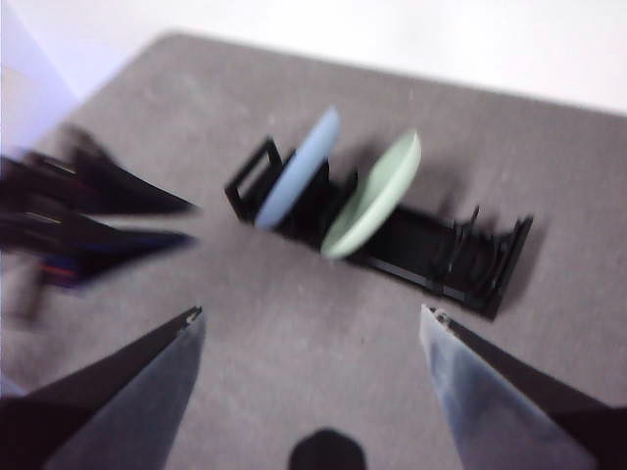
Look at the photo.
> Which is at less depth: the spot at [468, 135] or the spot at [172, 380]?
The spot at [172, 380]
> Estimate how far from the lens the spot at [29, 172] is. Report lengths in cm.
32.8 centimetres
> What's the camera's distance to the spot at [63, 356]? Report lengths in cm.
60.4 centimetres
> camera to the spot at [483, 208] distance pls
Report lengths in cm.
64.9 centimetres
